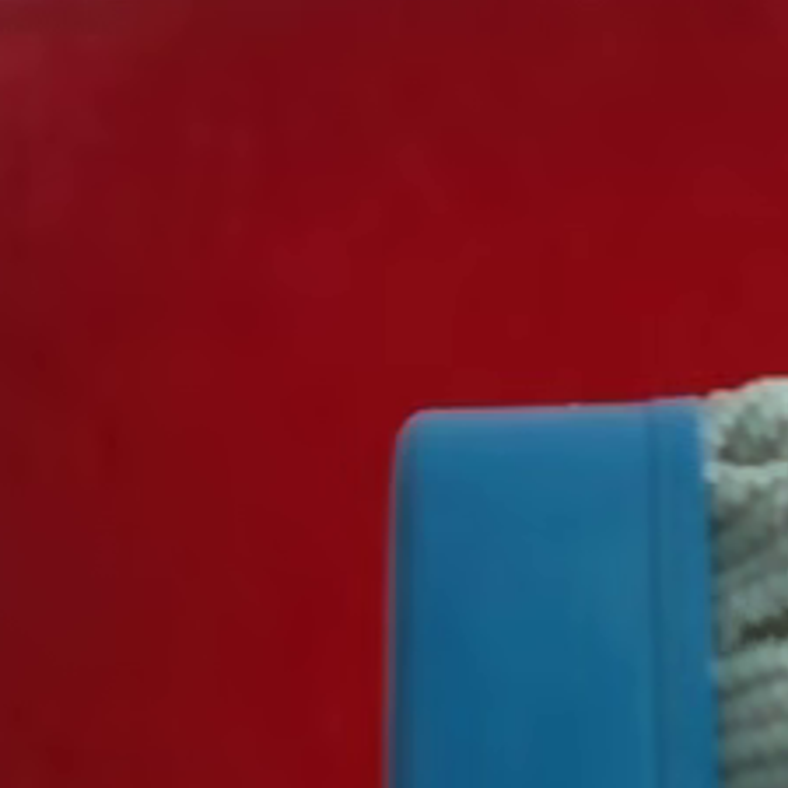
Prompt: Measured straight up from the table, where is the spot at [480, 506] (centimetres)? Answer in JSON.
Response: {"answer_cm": 31.1}

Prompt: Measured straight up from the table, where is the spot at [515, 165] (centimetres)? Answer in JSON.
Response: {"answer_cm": 0.0}

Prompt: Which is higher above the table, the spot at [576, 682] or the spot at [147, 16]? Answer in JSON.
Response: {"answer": "spot at [576, 682]"}

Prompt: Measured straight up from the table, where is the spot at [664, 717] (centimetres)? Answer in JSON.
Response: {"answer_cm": 31.2}

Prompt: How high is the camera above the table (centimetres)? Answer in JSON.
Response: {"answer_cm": 37.5}

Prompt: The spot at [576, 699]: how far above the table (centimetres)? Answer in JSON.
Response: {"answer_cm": 31.1}

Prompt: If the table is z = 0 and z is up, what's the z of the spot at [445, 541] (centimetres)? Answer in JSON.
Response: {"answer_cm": 30.9}

